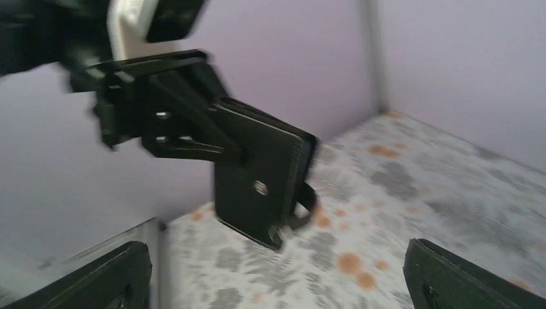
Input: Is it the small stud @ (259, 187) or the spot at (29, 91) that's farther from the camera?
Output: The spot at (29, 91) is farther.
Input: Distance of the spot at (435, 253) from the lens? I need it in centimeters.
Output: The spot at (435, 253) sits about 7.9 cm away.
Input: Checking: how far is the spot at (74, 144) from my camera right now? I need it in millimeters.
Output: Looks like 605 mm.
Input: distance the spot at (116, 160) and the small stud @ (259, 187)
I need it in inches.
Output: My estimate is 23.1 in.
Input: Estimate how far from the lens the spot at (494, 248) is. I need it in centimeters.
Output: Approximately 41.8 cm.
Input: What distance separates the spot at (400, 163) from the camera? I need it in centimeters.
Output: The camera is 62.8 cm from the spot at (400, 163).
